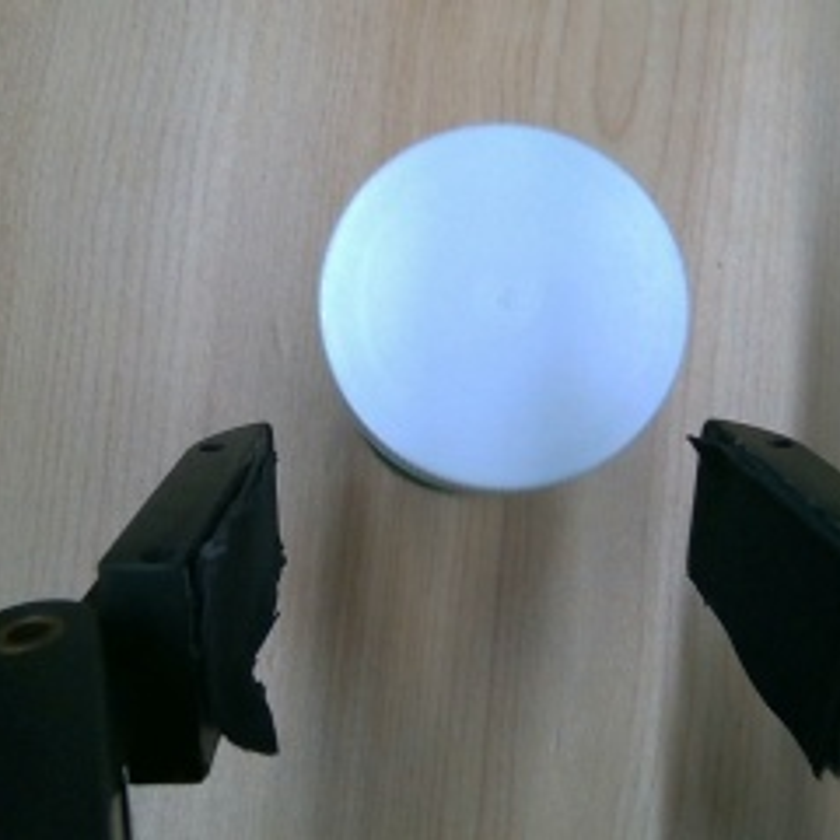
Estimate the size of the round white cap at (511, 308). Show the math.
Physical span ≈ 3.9 cm
Edges: (320, 308), (687, 308)
Apparent span = 687 - 320 = 367 px
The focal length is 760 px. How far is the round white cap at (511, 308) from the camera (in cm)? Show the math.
Depth = focal length · physical span / apparent span = 760 · 3.9 / 367 = 8.1 cm
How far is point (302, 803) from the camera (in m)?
0.127
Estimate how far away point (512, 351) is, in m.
0.080
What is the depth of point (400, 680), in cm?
13.0
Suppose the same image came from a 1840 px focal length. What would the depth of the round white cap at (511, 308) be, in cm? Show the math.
Depth = focal length · physical span / apparent span = 1840 · 3.9 / 367 = 19.6 cm
